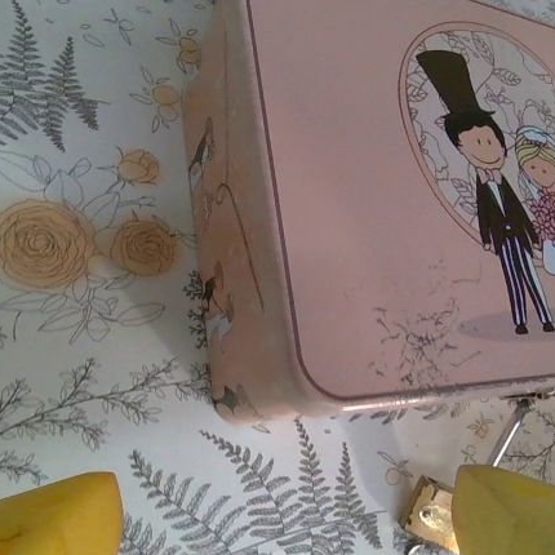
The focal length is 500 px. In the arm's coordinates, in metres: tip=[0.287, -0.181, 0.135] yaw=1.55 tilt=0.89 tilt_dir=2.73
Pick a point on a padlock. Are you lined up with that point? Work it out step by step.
Padlock: pixel (429, 515)
Where the gripper would land if lowered straight down: (156, 495)
Error right in the picture ≈ 0.126 m
Error up in the picture ≈ -0.010 m
Picture right, in the arm's axes = (cos(yaw), sin(yaw)) = (cos(1.55), sin(1.55)) = (0.021, 1.000)
Picture up, in the arm's axes = (-sin(yaw), cos(yaw)) = (-1.000, 0.021)
Move = error right * picture right + error up * picture up = 0.126 * (0.021, 1.000) + (-0.010) * (-1.000, 0.021) = (0.013, 0.126) m
Goal = tip + move = (0.287, -0.181) + (0.013, 0.126) = (0.300, -0.055) m
Distance to move = sqrt(0.013^2 + 0.126^2) = 0.127 m
Lined up (within 0.02 m)? 0.127 >= 0.02, so no
